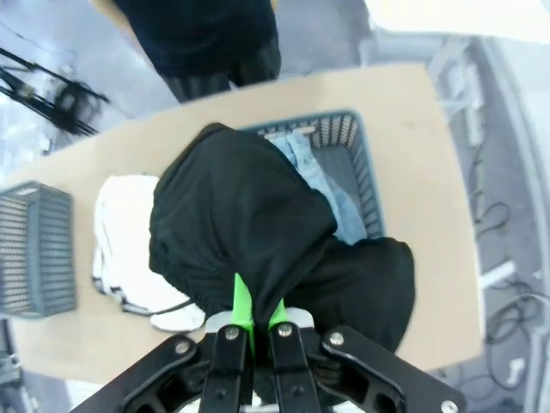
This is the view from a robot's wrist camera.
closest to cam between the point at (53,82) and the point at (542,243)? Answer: The point at (542,243).
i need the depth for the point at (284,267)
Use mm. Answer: Approximately 120 millimeters.
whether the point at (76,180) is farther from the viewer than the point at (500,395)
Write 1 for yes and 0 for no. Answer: 0
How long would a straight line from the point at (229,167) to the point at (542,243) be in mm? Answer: Approximately 1798 millimeters.
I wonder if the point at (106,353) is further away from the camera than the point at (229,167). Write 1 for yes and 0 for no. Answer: 1
